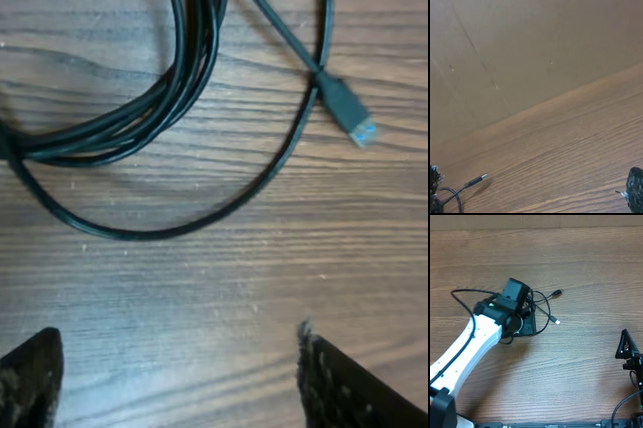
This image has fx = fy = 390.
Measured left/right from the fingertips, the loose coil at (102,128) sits 3.5 centimeters to the left.
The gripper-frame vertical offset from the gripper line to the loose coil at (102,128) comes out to 3.3 centimeters up.
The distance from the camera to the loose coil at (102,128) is 16.5 centimeters.
